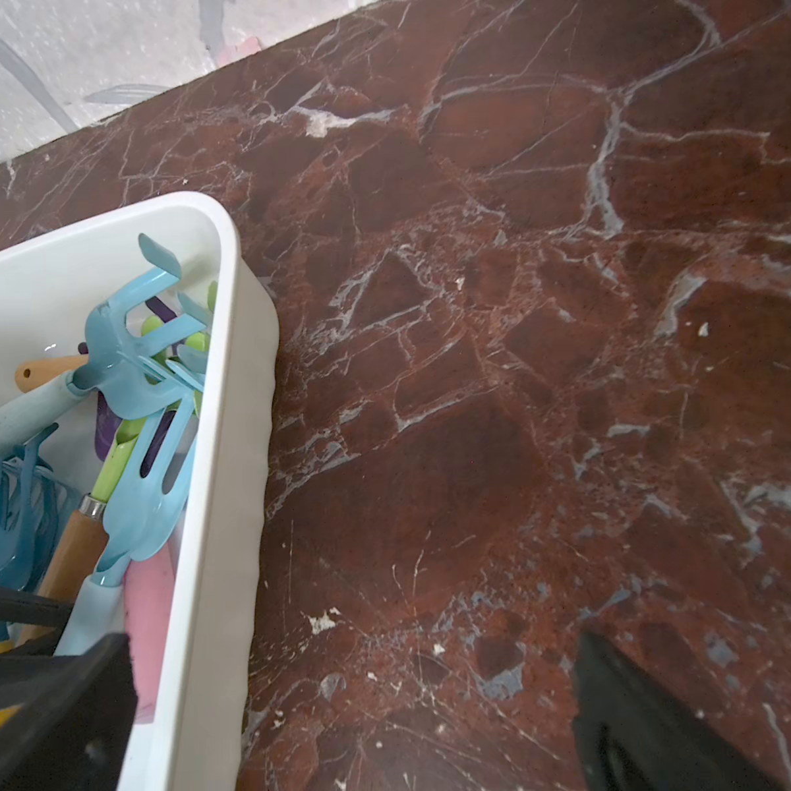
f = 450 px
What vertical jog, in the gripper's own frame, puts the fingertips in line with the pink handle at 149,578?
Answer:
Down 0.079 metres.
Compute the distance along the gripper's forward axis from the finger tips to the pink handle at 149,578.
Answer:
About 0.091 metres.
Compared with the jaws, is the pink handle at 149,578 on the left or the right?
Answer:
Left.
